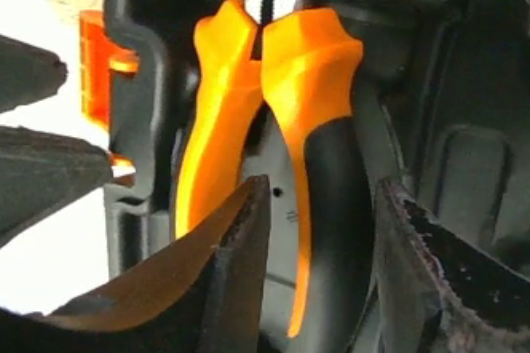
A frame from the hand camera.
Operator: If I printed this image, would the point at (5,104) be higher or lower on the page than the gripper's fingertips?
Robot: higher
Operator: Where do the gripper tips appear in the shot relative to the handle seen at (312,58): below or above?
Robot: below
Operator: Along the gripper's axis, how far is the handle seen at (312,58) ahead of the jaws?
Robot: 10 millimetres
